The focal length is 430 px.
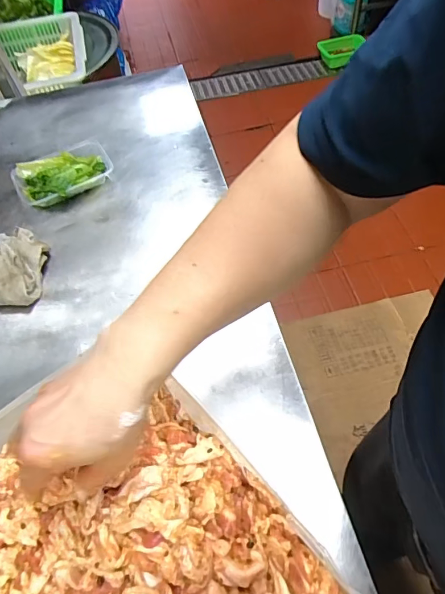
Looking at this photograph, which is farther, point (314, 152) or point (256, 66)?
point (256, 66)

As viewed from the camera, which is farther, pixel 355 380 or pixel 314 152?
pixel 355 380

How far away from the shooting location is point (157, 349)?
0.309 m

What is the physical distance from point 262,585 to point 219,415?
0.603ft

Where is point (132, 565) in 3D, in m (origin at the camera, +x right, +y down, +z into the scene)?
(-0.077, 0.230, 0.369)

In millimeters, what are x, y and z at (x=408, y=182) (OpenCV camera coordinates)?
(119, -73, 276)

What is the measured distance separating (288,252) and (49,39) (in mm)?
1246

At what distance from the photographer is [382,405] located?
1.261 m

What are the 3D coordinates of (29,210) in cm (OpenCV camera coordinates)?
(-31.7, -14.2, 70.3)

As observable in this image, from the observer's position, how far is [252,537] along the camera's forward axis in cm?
38.1

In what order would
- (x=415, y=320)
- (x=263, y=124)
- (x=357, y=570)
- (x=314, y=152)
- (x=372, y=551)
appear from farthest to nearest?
(x=263, y=124) > (x=415, y=320) > (x=372, y=551) > (x=357, y=570) > (x=314, y=152)

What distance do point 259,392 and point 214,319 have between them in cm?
22.5

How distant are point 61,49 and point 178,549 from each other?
1.286 m

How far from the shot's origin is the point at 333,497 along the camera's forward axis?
463 mm

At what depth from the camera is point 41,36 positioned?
1.197 meters

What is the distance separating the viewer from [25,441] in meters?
0.304

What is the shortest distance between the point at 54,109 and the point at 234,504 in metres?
0.888

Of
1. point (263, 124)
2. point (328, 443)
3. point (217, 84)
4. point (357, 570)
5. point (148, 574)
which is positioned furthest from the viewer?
point (217, 84)

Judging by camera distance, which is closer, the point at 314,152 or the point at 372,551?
the point at 314,152

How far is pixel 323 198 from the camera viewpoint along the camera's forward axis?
30.9 cm

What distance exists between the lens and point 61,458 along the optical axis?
303mm

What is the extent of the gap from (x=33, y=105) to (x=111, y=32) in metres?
0.861

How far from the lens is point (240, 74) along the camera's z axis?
7.675 feet
